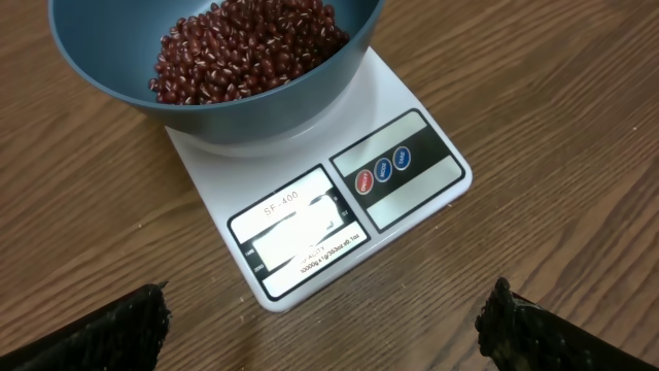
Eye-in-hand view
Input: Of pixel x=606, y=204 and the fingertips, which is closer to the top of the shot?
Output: pixel x=606, y=204
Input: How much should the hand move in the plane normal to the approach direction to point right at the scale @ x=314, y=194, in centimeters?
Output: left by 0.9 centimeters, down by 2.2 centimeters
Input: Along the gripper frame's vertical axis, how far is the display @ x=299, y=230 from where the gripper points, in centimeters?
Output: down by 3.8 centimeters
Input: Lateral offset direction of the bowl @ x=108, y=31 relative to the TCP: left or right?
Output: left
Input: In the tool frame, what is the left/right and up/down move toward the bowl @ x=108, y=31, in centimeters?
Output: left by 12.5 centimeters, up by 6.9 centimeters
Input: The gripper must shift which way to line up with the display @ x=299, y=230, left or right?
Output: left
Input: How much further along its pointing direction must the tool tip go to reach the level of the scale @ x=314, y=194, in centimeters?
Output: 11.1 centimeters
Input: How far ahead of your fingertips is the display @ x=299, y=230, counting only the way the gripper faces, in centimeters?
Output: 9.6 centimeters
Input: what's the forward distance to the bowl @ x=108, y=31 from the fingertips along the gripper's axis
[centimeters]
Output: 13.6 centimeters
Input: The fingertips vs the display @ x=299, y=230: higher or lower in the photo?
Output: lower
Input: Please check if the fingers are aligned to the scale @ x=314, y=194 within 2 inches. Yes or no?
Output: yes
